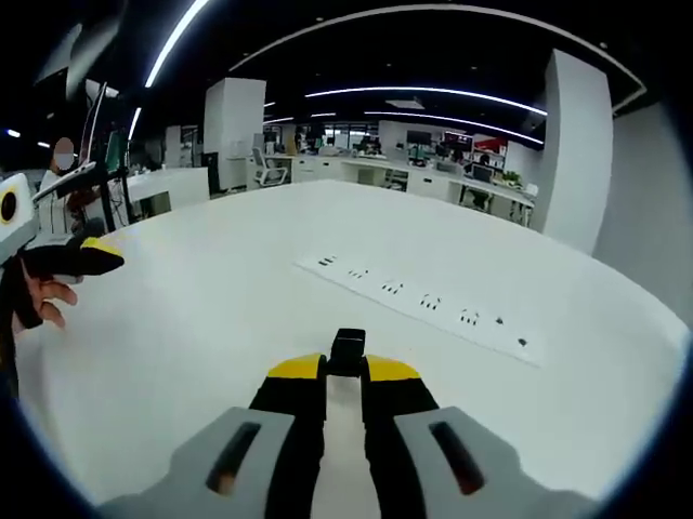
<question>depth from camera for the point at (325,92)</question>
<answer>Approximately 4.138 meters</answer>
<question>i need the depth for the point at (474,244)</question>
<answer>Approximately 0.357 meters</answer>
<question>What's the depth of the point at (418,316) in this frame?</question>
<answer>Approximately 0.190 meters</answer>
<question>Can you tell me which is farther away, the point at (399,342) or the point at (298,235)?</question>
<answer>The point at (298,235)</answer>
<question>Tell me how far into the scene the point at (402,218) sits, measured from the camera.</question>
<answer>Approximately 0.450 meters</answer>
<question>Using depth, how far is the point at (474,244) from the point at (298,235)?</question>
<answer>Approximately 0.301 meters</answer>
<question>How far is the point at (269,110) from where the picture was taken?</question>
<answer>Approximately 4.639 meters</answer>
<question>How far would I have to move to get from the point at (325,92) to the point at (399,342) in a straight line?</question>
<answer>Approximately 5.507 meters</answer>
